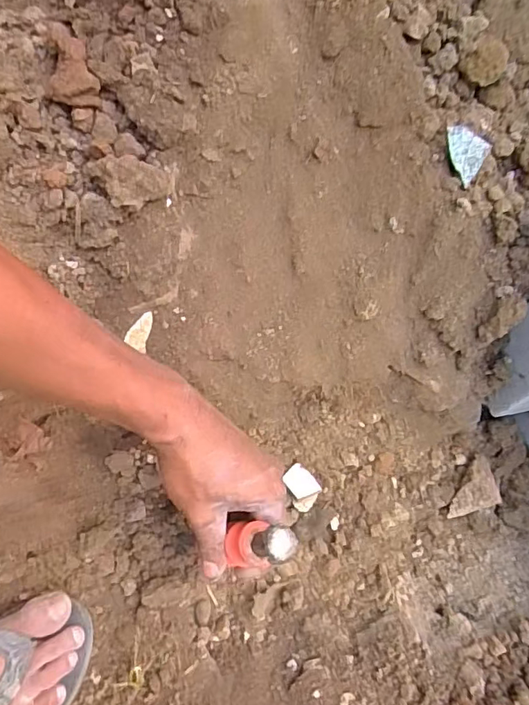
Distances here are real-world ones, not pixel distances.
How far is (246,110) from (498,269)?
0.241 metres

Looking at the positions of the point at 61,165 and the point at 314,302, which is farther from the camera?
the point at 314,302

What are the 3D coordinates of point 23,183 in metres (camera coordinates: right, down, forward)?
(-0.164, -0.115, 0.356)

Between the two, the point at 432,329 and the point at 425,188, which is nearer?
the point at 425,188

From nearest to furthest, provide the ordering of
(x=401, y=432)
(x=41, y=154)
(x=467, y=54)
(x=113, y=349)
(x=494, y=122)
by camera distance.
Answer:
(x=113, y=349)
(x=41, y=154)
(x=467, y=54)
(x=494, y=122)
(x=401, y=432)

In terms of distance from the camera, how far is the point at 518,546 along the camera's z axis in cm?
53.8

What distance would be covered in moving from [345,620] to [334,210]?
14.49 inches

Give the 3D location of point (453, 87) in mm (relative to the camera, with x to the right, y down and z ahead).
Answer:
(153, -215, 424)

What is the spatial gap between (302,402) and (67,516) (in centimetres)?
23.7

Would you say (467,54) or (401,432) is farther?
(401,432)

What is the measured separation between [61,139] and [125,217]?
67 mm

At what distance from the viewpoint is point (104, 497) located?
1.562 feet

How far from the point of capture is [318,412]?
1.666ft

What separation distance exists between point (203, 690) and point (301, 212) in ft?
1.311

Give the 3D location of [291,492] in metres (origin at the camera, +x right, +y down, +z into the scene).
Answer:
(0.026, 0.133, 0.498)

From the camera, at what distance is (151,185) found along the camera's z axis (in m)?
0.364

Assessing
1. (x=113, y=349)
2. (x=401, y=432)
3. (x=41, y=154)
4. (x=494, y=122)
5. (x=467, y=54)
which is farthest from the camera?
(x=401, y=432)

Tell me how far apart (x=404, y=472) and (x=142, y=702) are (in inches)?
12.25

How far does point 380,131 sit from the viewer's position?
1.346 ft

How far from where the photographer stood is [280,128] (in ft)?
1.301

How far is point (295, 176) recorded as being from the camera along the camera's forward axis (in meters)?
0.412

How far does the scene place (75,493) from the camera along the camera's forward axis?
0.468 m

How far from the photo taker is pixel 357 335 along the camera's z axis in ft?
1.545
